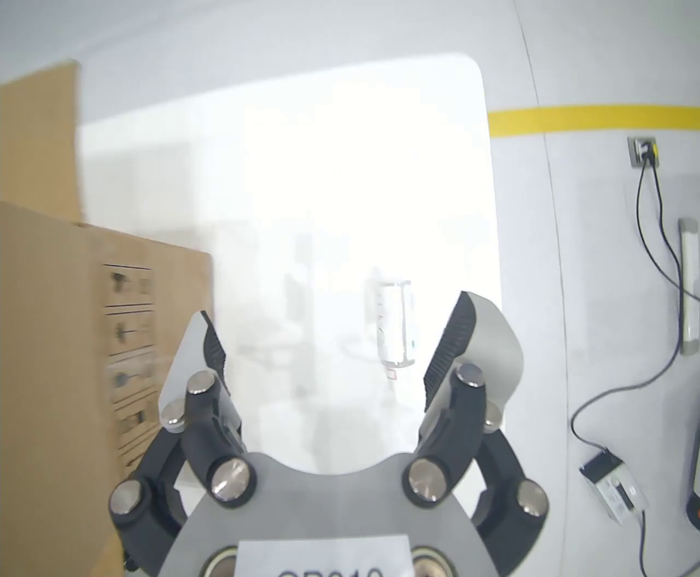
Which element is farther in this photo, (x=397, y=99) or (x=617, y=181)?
(x=617, y=181)

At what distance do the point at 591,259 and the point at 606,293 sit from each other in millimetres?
121

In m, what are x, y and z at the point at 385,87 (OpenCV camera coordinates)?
(0.052, -0.245, 0.309)

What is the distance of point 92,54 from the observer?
1021 millimetres

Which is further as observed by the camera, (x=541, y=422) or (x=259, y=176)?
(x=541, y=422)

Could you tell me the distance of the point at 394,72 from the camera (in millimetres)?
308

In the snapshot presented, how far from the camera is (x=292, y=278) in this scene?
1.084ft

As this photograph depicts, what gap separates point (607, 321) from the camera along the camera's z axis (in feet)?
2.653

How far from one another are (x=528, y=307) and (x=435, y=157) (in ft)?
2.471

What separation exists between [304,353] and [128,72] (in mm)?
1468

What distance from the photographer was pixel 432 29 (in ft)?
2.937

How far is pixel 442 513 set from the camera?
0.053m

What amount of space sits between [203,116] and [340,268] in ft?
0.882

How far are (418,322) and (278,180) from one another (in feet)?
0.805

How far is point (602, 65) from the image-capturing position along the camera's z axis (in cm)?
82.6

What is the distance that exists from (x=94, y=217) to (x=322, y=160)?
1.083 feet

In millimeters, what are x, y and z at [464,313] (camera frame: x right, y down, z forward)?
(44, 10, 95)

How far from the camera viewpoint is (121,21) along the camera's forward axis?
1.010 metres

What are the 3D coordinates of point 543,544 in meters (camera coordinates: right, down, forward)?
(0.689, 0.875, 0.821)

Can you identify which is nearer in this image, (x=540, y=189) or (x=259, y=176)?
(x=259, y=176)

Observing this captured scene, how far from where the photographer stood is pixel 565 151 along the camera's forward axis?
2.725 ft
